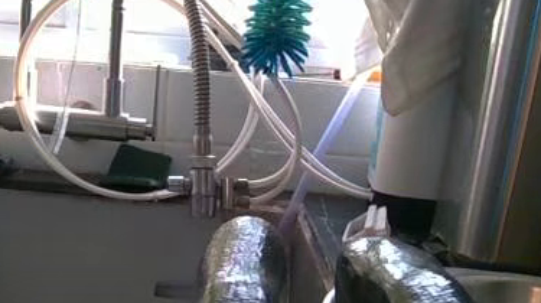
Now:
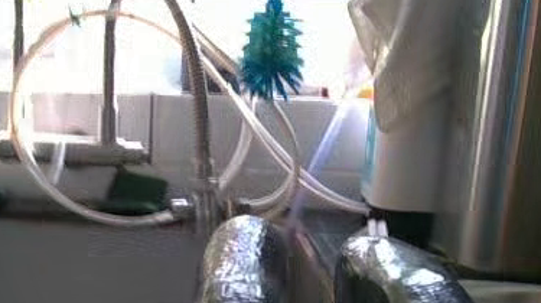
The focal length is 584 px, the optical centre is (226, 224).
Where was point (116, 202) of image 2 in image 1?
[117, 176]
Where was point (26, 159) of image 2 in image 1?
[29, 128]
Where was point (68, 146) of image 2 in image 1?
[71, 117]
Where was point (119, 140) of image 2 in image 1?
[123, 114]
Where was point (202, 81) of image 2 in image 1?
[205, 56]
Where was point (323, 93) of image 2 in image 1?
[335, 74]
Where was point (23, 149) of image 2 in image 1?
[27, 117]
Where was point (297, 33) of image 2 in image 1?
[305, 9]
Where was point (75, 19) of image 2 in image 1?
out of view
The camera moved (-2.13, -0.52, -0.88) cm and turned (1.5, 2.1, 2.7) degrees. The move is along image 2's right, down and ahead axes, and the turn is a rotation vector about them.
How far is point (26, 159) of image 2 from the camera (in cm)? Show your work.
In image 1: (29, 128)
Lens distortion: small
Corrected for the turn = (29, 128) rotated by (-1.5, -2.1, -2.7) degrees = (2, 152)
Parallax in x = 2 - 26 = -24 px
Pixels from centre = 2 - 226 = -224 px
Depth = (focal length * move right - pixels from centre * move ahead) / parallax = (584 * (-2.13) - (-224) * (-0.88)) / (-24) = (-1243.92 - 197.12) / (-24) = -1441.04 / (-24) = 60.0 cm
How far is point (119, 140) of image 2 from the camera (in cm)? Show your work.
In image 1: (123, 114)
Lens distortion: small
Corrected for the turn = (123, 114) rotated by (-1.5, -2.1, -2.7) degrees = (97, 134)
Parallax in x = 97 - 119 = -22 px
Pixels from centre = 97 - 226 = -129 px
Depth = (focal length * move right - pixels from centre * move ahead) / parallax = (584 * (-2.13) - (-129) * (-0.88)) / (-22) = (-1243.92 - 113.52) / (-22) = -1357.44 / (-22) = 61.7 cm
